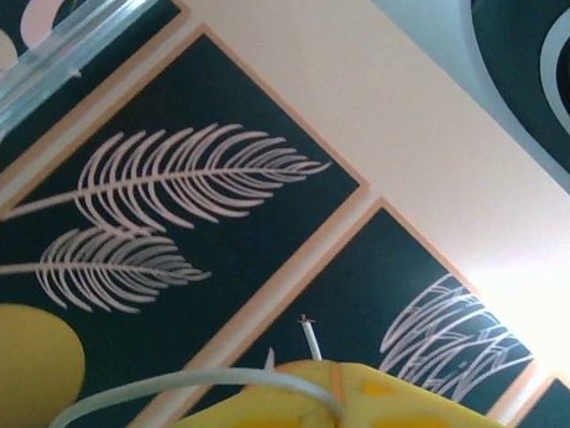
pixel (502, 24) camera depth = 2247 mm
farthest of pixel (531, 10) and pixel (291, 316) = Pixel (531, 10)
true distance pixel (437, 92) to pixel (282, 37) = 235 mm
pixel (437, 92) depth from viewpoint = 690 mm
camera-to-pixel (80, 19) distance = 653 mm
